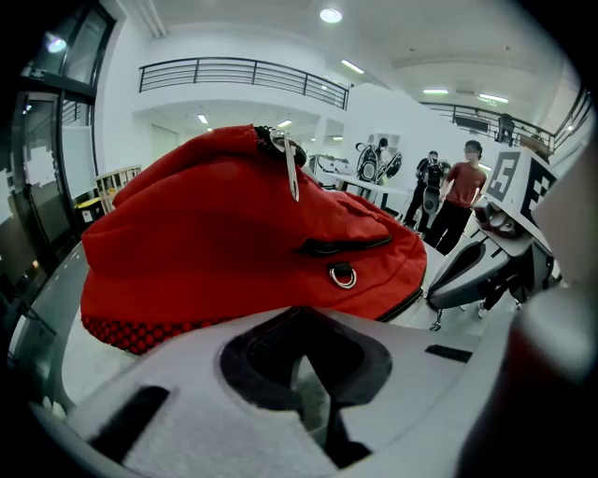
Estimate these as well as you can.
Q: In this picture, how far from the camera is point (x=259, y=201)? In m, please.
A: 0.105
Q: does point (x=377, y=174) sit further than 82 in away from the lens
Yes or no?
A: no
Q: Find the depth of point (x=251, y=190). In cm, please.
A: 10.4
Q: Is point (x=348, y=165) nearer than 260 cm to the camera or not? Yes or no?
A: no
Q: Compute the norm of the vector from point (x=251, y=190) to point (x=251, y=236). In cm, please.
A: 3.6
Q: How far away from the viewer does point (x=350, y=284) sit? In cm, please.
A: 13.1
